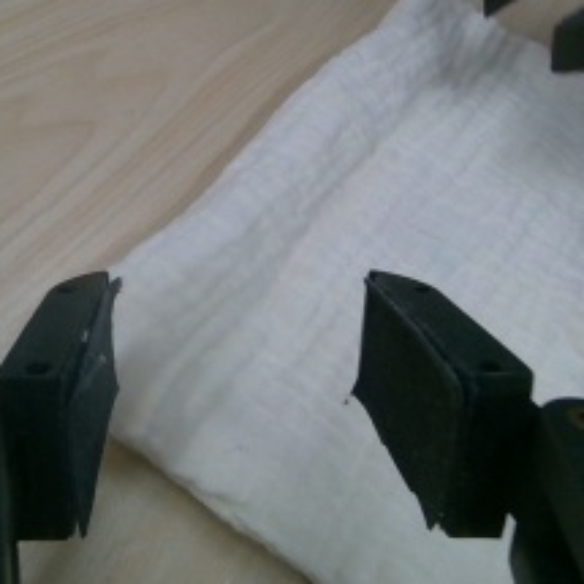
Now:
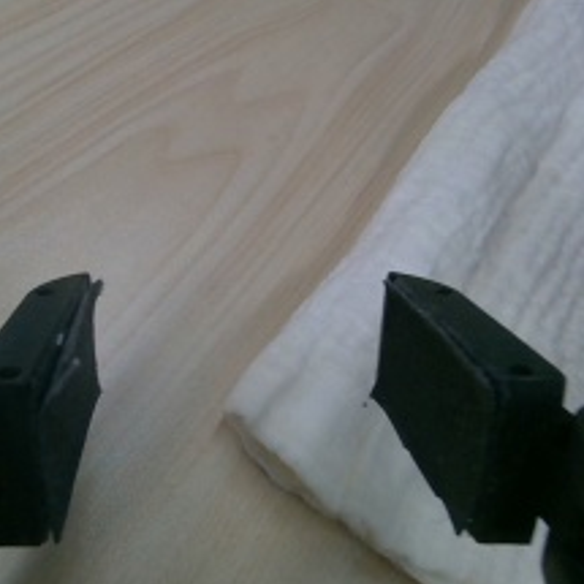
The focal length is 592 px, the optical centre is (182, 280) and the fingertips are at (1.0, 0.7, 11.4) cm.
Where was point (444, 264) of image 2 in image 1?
[264, 224]
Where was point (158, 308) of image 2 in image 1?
out of view
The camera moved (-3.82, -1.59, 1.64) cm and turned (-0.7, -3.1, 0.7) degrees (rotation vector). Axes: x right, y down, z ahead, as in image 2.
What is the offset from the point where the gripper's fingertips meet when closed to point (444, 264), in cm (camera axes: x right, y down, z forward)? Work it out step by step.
In image 1: (264, 224)
Lens distortion: small
With the camera's turn undone = (264, 224) rotated by (0.7, 3.1, -0.7) degrees = (296, 215)
Parallax in x = 296 - 444 = -148 px
Pixels from centre = 296 - 182 = 114 px
Depth = (focal length * move right - pixels from centre * move ahead) / parallax = (592 * (-3.82) - 114 * 1.64) / (-148) = (-2261.44 - 186.96) / (-148) = -2448.4 / (-148) = 16.5 cm
Right of the camera = (x - centre x) * depth / focal length = (444 - 182) * 16.5 / 592 = 7.3 cm
Down from the camera = (y - centre y) * depth / focal length = (264 - 280) * 16.5 / 592 = -0.4 cm
Offset = (right, down, depth) - fingertips = (7.3, -0.4, 16.5) - (1.0, 0.7, 11.4) = (6.3, -1.1, 5.1) cm
Would the fingertips close on that exact spot? no
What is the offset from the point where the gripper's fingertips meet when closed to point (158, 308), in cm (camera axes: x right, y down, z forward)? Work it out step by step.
In image 1: out of view, so can't triangulate
Depth ≈ 15.1 cm
Right of the camera = (x - centre x) * depth / focal length = (158 - 182) * 15.1 / 592 = -0.6 cm
Down from the camera = (y - centre y) * depth / focal length = (308 - 280) * 15.1 / 592 = 0.7 cm
Offset = (right, down, depth) - fingertips = (-0.6, 0.7, 15.1) - (1.0, 0.7, 11.4) = (-1.6, 0.0, 3.7) cm
Would the fingertips close on that exact spot? no
